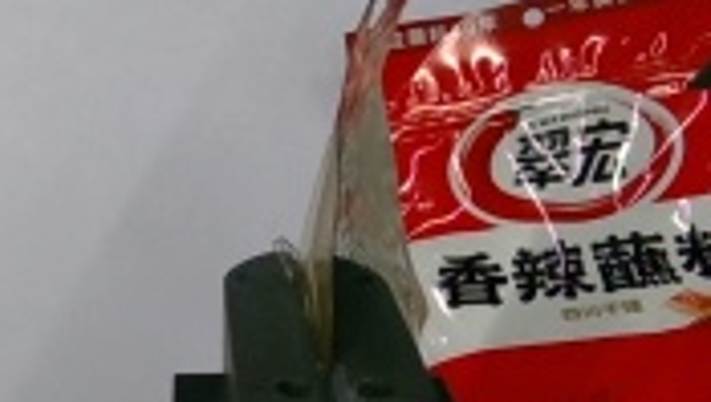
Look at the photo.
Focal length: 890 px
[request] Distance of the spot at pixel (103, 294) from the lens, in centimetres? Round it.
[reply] Approximately 44 cm.
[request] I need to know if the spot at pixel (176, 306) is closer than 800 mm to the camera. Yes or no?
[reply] Yes.
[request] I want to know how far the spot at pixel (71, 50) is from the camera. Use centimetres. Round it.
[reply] Approximately 52 cm.
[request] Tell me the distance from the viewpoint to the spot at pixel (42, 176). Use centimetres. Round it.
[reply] Approximately 48 cm.
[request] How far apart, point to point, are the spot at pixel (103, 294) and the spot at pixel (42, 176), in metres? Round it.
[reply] Approximately 0.09 m.
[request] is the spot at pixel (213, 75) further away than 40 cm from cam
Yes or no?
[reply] Yes.
